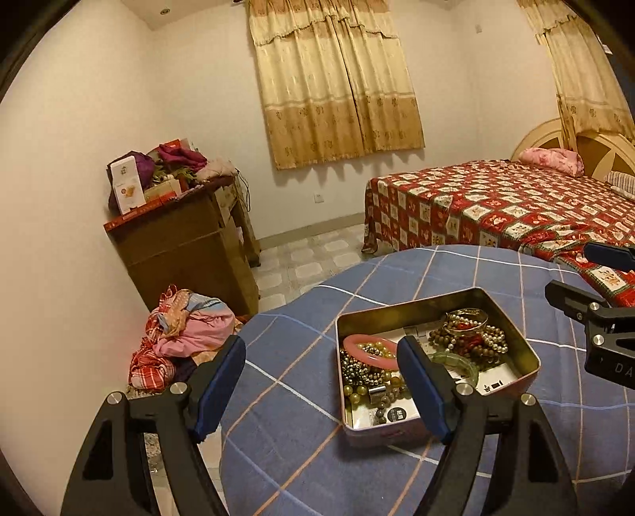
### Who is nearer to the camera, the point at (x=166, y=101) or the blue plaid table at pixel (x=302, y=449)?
The blue plaid table at pixel (x=302, y=449), it seems.

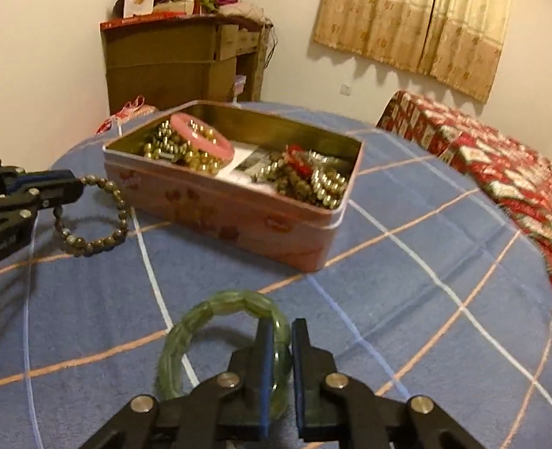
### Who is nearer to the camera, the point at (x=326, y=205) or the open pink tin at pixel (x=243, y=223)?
The open pink tin at pixel (x=243, y=223), it seems.

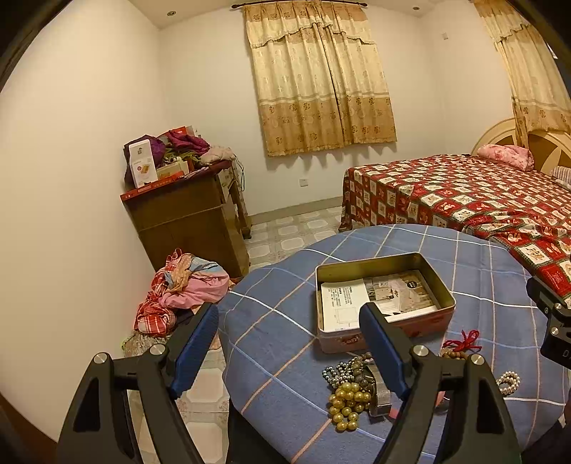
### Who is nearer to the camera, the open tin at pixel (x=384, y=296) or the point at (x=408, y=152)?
The open tin at pixel (x=384, y=296), it seems.

